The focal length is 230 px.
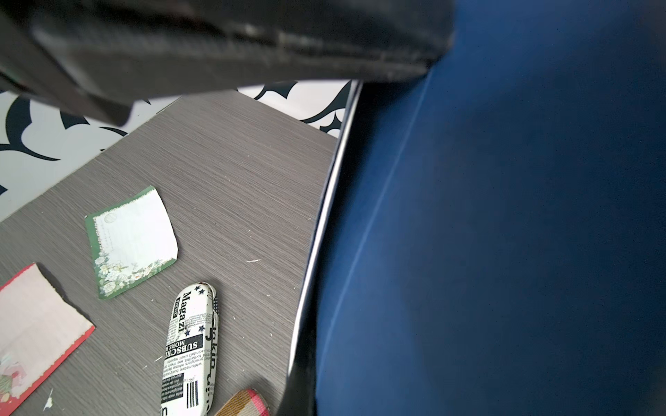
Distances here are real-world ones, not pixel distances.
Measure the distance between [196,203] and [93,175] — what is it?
0.756ft

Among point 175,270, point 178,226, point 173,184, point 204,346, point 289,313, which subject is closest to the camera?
point 204,346

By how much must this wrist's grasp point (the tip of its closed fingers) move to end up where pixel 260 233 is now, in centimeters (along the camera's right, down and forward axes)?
(-11.0, -1.1, 32.8)

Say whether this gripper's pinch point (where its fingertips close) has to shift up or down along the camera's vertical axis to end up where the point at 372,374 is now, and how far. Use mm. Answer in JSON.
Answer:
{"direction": "up", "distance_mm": 20}

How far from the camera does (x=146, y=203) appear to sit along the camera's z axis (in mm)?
443

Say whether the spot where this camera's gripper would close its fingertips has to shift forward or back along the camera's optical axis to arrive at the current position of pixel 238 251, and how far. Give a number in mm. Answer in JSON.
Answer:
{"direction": "forward", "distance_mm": 309}

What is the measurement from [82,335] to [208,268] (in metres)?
0.179

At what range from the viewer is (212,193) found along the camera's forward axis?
1.523 ft

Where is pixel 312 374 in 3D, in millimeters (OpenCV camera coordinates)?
(-2, 44, 66)

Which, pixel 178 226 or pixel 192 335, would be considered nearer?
pixel 192 335

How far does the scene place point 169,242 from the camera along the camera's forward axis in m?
0.404

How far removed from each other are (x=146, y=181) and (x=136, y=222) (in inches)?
3.64

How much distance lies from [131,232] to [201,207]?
0.387 ft

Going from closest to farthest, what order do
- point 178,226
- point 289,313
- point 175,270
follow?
1. point 289,313
2. point 175,270
3. point 178,226

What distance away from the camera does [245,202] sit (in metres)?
0.457

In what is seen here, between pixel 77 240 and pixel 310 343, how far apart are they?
1.781 ft

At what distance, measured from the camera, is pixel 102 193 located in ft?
1.489

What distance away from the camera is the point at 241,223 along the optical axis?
432mm

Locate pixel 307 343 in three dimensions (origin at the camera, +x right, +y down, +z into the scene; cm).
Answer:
(-0.4, 3.3, 6.2)

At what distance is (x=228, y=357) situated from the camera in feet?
1.064

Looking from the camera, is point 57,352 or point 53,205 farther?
point 53,205

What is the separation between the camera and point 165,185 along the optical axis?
469 mm

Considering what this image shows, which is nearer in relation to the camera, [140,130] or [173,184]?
[173,184]

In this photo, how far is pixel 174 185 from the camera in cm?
47.1

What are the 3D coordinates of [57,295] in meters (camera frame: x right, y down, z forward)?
(-0.402, 0.122, 0.355)

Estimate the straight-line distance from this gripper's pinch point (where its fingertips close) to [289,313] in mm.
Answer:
282

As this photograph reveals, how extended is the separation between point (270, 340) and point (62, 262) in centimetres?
36.9
